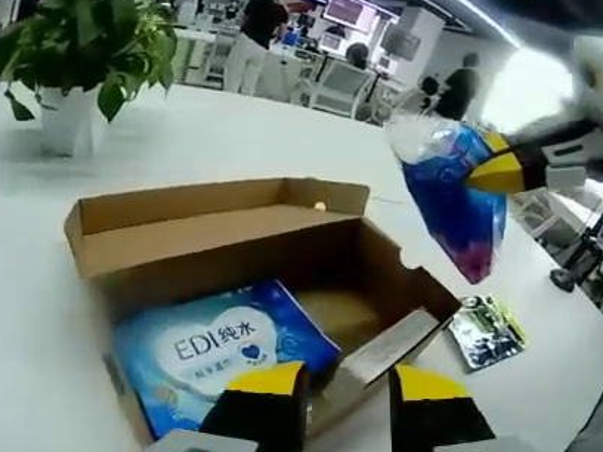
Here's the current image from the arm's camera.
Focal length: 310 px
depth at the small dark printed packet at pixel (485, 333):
36cm
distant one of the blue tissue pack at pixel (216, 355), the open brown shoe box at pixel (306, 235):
the open brown shoe box
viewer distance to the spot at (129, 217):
32cm
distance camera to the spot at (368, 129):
110cm
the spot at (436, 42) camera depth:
464cm
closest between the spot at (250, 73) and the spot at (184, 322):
the spot at (184, 322)
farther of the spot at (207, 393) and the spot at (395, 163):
the spot at (395, 163)
